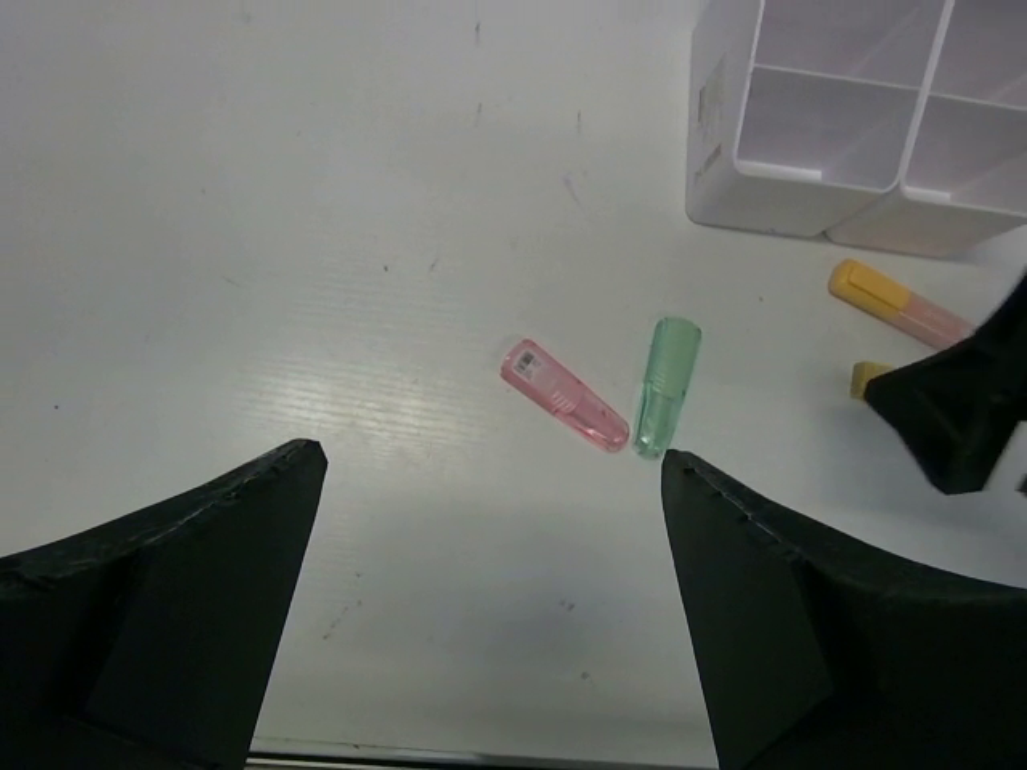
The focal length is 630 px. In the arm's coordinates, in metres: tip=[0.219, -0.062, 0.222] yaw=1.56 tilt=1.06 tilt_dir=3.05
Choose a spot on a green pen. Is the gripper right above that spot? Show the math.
Green pen: at (676, 337)
Where the gripper would land: (452, 482)
Error right in the image ≈ 0.129 m
Error up in the image ≈ 0.085 m
Image right, in the arm's axes = (cos(yaw), sin(yaw)) = (cos(1.56), sin(1.56)) = (0.011, 1.000)
Image up, in the arm's axes = (-sin(yaw), cos(yaw)) = (-1.000, 0.011)
Move = error right * image right + error up * image up = 0.129 * (0.011, 1.000) + 0.085 * (-1.000, 0.011) = (-0.084, 0.130) m
New position = tip + move = (0.219, -0.062) + (-0.084, 0.130) = (0.135, 0.068) m
Length of the move = sqrt((-0.084)^2 + 0.130^2) = 0.155 m
Lined up (within 0.02 m)? 0.155 >= 0.02, so no
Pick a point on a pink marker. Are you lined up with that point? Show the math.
Pink marker: at (530, 368)
Where the gripper would land: (452, 482)
Error right in the image ≈ 0.042 m
Error up in the image ≈ 0.064 m
Image right, in the arm's axes = (cos(yaw), sin(yaw)) = (cos(1.56), sin(1.56)) = (0.011, 1.000)
Image up, in the arm's axes = (-sin(yaw), cos(yaw)) = (-1.000, 0.011)
Move = error right * image right + error up * image up = 0.042 * (0.011, 1.000) + 0.064 * (-1.000, 0.011) = (-0.064, 0.043) m
New position = tip + move = (0.219, -0.062) + (-0.064, 0.043) = (0.155, -0.019) m
Length of the move = sqrt((-0.064)^2 + 0.043^2) = 0.077 m
Lined up (within 0.02 m)? 0.077 >= 0.02, so no
